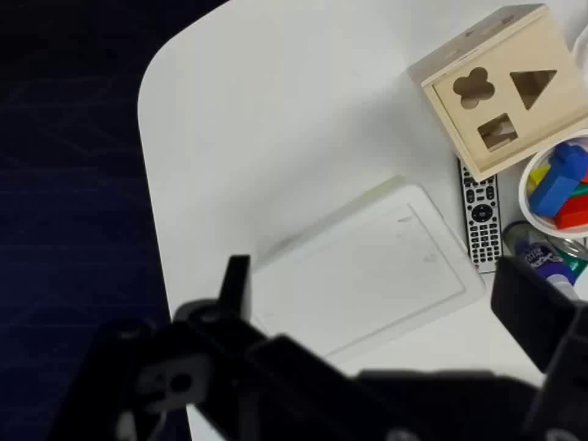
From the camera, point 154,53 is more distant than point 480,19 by 98 centimetres.
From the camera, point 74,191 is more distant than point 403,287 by 115 centimetres.
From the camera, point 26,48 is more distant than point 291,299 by 93 centimetres.
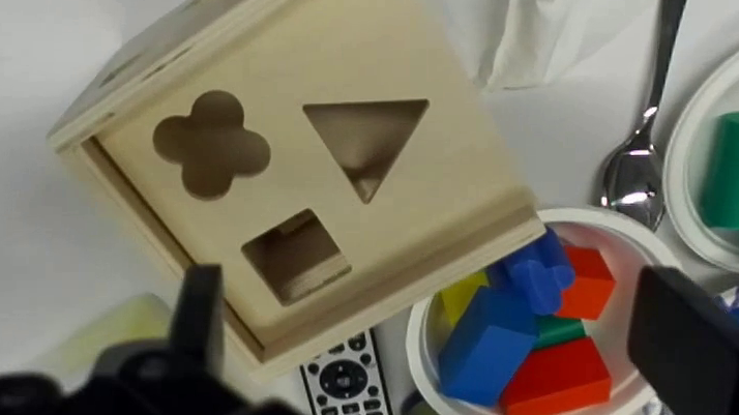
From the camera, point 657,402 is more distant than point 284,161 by 19 centimetres.
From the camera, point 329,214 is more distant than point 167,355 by 19 centimetres.
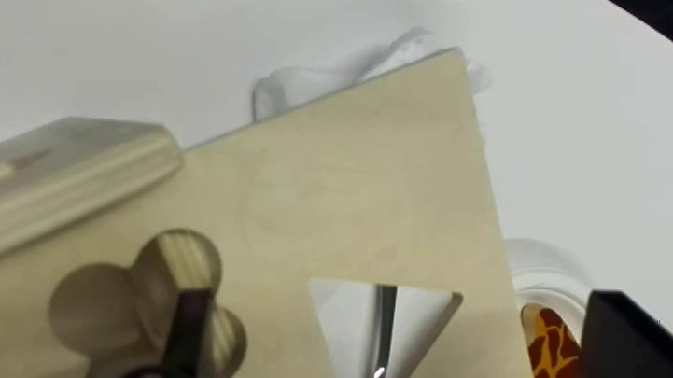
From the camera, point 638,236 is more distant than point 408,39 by 12 centimetres.
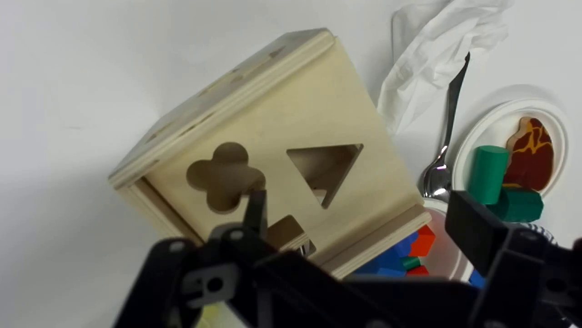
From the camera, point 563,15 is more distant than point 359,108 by 15 centimetres.
